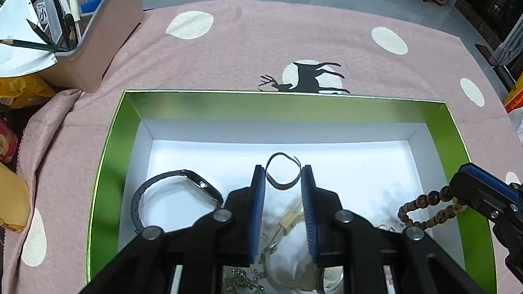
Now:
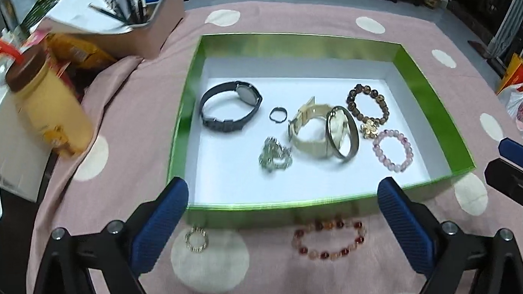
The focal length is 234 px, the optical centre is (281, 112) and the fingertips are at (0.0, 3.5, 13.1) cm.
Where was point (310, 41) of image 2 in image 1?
[301, 99]
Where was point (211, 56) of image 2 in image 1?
[149, 117]
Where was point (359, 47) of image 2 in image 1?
[381, 106]
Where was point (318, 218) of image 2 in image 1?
out of view
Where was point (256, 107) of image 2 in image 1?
[215, 209]
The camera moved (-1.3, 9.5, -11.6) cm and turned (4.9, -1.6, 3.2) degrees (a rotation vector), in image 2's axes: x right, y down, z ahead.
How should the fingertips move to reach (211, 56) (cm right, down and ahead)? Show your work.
Match in image 1: (149, 117)
Lens distortion: significant, but it mostly cancels in the depth
Corrected for the turn = (149, 117) rotated by (-4.9, 1.6, -3.2) degrees = (158, 144)
Disparity in y = 144 - 56 = 88 px
Pixels from centre = 144 - 112 = 32 px
Depth = (focal length * move down - pixels from centre * move ahead) / disparity = (234 * 9.5 - 32 * (-11.6)) / 88 = (2223 - (-371.2)) / 88 = 2594.2 / 88 = 29.5 cm
Right of the camera: about -9.2 cm
Down from the camera: about -7.3 cm
From the fingertips = (right, down, depth) - fingertips = (-9.2, -7.3, 29.5) - (0.0, 3.5, 13.1) = (-9.2, -10.8, 16.4) cm
If I closed now, would that point be between the fingertips? no
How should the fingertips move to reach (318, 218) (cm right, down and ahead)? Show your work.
Match in image 1: out of view, so can't triangulate
Estimated depth: about 18.3 cm
Right of the camera: about 3.1 cm
Down from the camera: about 9.1 cm
From the fingertips = (right, down, depth) - fingertips = (3.1, 9.1, 18.3) - (0.0, 3.5, 13.1) = (3.1, 5.6, 5.2) cm
If I closed now, would that point be between the fingertips? no
